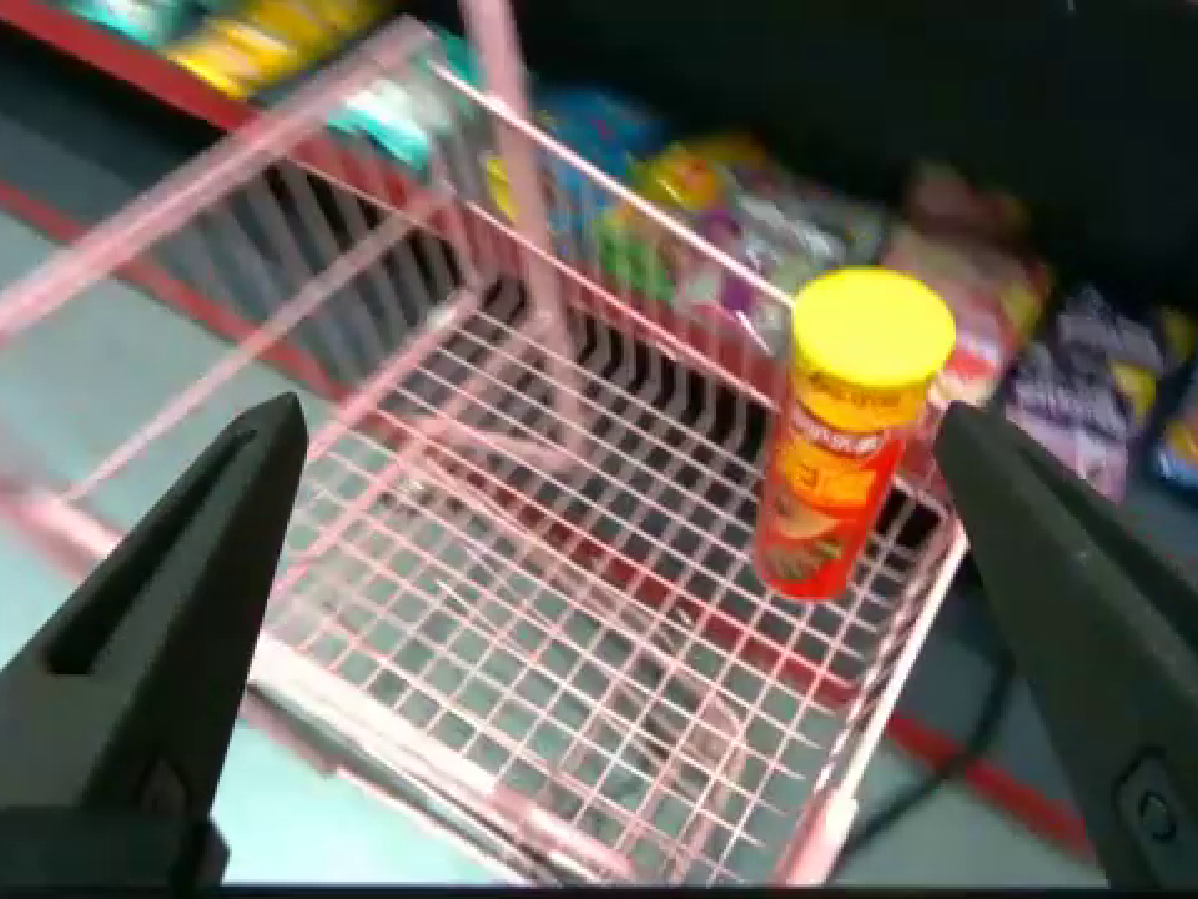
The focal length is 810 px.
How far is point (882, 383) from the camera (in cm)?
35.2
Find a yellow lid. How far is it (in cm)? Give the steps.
Position in the image: (874, 323)
Opposite edges: (792, 328), (954, 328)
Apparent span = 954 − 792 = 162 px
Physical span ≈ 6.9 cm
Depth = focal length × physical span / apparent span = 810 × 6.9 / 162 = 34.5 cm
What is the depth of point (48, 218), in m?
1.48
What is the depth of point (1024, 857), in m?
0.97
